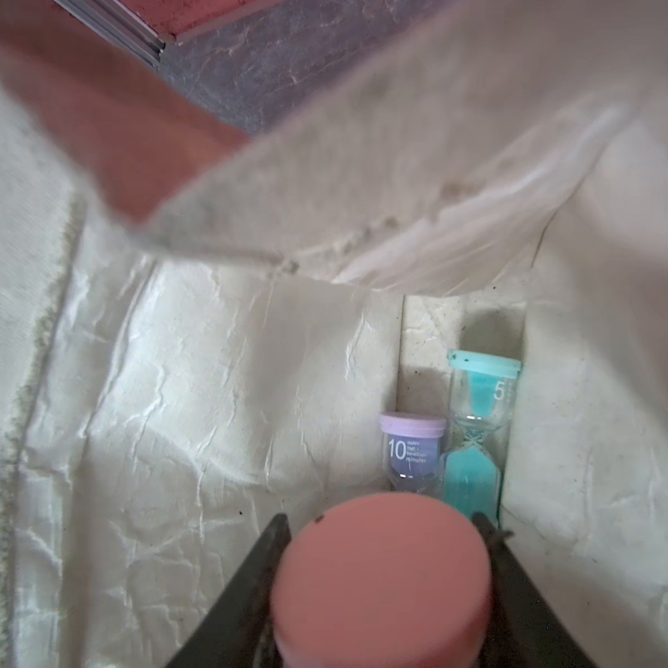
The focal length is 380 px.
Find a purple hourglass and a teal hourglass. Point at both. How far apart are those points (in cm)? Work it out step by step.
Purple hourglass: at (412, 446), depth ≈ 23.2 cm
Teal hourglass: at (475, 457), depth ≈ 22.4 cm
Difference in the image plane ≈ 3.7 cm
Depth difference = 23.2 − 22.4 = 0.8 cm
Total distance = √(difference in the image plane² + depth difference²) = √(3.7² + 0.8²) = 3.8 cm
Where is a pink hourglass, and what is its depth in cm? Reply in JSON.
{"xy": [383, 584], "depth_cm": 6.9}
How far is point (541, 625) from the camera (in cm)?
6.2
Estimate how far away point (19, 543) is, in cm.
12.5
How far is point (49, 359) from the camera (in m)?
0.114
